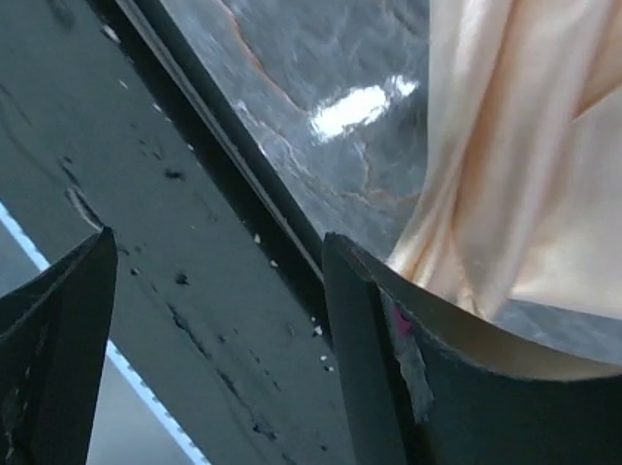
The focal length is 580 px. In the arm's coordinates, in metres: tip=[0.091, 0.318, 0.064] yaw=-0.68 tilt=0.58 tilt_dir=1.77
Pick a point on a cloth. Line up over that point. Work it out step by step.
Cloth: at (562, 200)
Where the gripper would land: (291, 158)
Offset right in the image ~ 0.078 m
Offset up in the image ~ 0.009 m (measured in the arm's xy plane; from this camera angle, the point appears below the landing spot)
Image right, in the arm's axes = (cos(yaw), sin(yaw)) = (cos(-0.68), sin(-0.68)) = (0.778, -0.629)
Image up, in the arm's axes = (-sin(yaw), cos(yaw)) = (0.629, 0.778)
Move = offset right * image right + offset up * image up = 0.078 * (0.778, -0.629) + 0.009 * (0.629, 0.778) = (0.066, -0.042) m
Target = tip + move = (0.091, 0.318) + (0.066, -0.042) = (0.157, 0.276) m
Distance to move = sqrt(0.066**2 + (-0.042)**2) = 0.078 m
Lined up before the move (within 0.02 m)? 0.078 >= 0.02, so no
